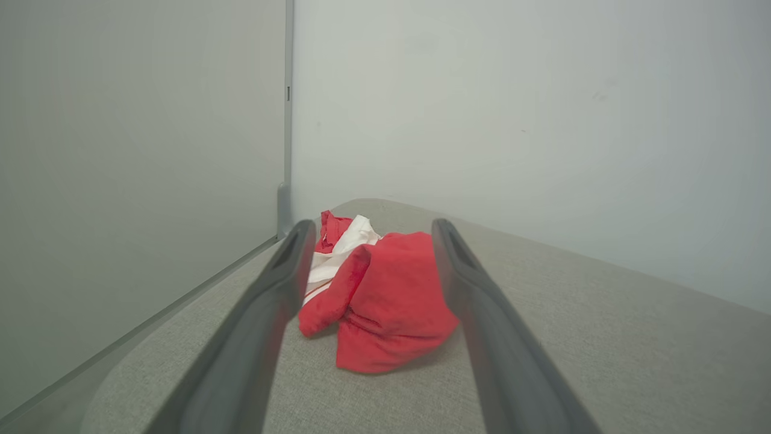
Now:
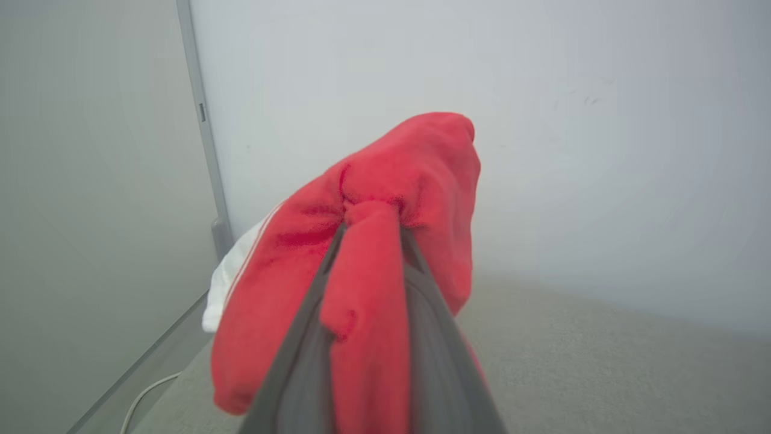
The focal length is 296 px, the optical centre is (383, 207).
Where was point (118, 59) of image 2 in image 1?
[240, 41]
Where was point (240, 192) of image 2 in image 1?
[304, 163]
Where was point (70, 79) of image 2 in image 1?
[210, 49]
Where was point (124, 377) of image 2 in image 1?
[198, 292]
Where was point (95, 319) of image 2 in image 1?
[189, 236]
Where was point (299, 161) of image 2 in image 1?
[358, 137]
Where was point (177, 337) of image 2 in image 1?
[240, 272]
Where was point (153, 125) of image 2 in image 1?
[253, 95]
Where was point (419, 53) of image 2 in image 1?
[464, 52]
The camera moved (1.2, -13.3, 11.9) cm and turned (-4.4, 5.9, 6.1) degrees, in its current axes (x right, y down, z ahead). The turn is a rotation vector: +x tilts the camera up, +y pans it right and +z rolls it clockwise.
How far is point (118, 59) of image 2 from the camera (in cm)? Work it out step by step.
In image 1: (240, 41)
Lens distortion: too large to triangulate
Depth ≈ 45.4 cm
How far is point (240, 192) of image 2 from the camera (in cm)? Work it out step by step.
In image 1: (304, 163)
Lens distortion: small
Corrected for the turn = (304, 163) rotated by (4.4, -5.9, -6.1) degrees = (263, 148)
Shift in y = 148 − 192 = -44 px
Pixels from centre = 148 − 207 = -59 px
Depth = (focal length × move down − pixels from centre × move ahead) ÷ shift = (296 × (-13.3) − (-59) × 11.9) ÷ (-44) = (-3936.8 − (-702.1)) ÷ (-44) = -3234.7 ÷ (-44) = 73.5 cm
